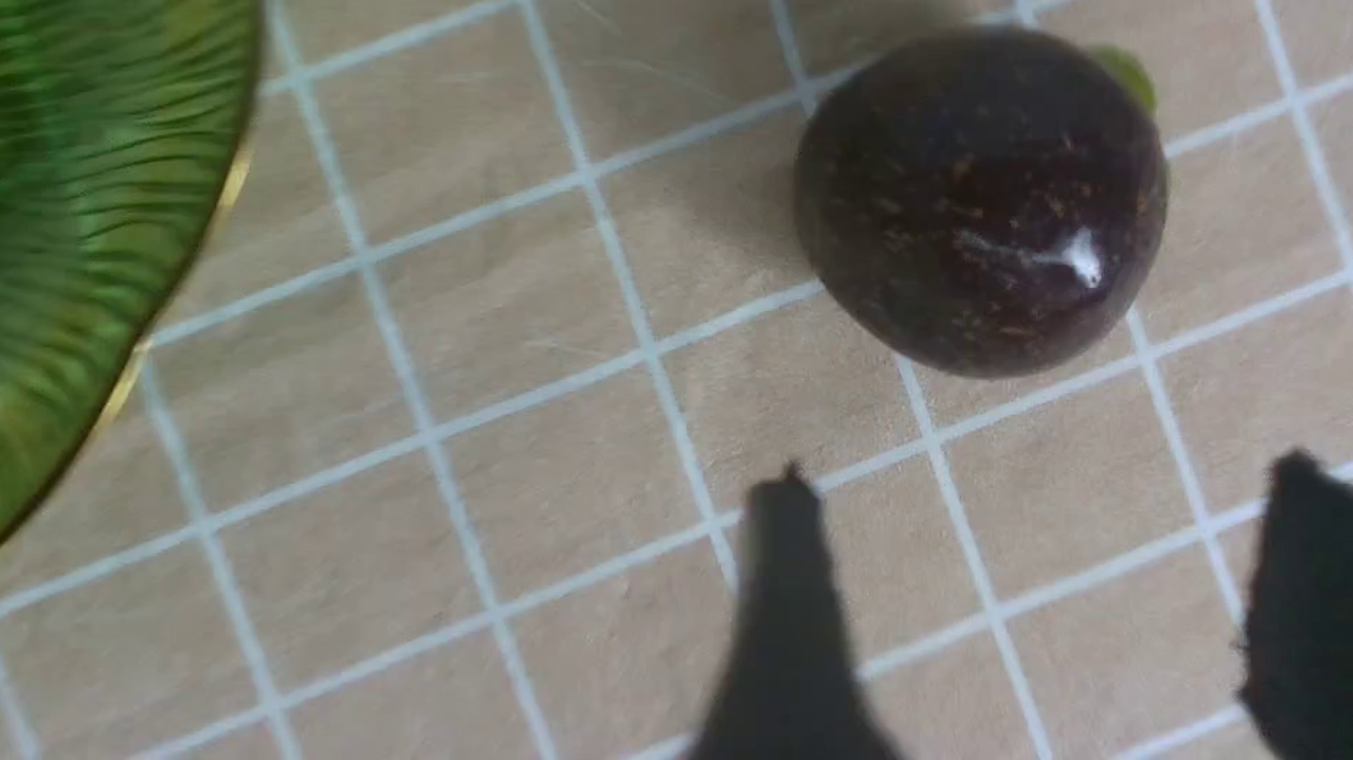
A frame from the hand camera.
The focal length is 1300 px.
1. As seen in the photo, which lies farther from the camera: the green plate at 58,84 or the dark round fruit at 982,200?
green plate
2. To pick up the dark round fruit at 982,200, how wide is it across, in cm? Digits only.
7
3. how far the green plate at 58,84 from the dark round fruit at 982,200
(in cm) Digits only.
18
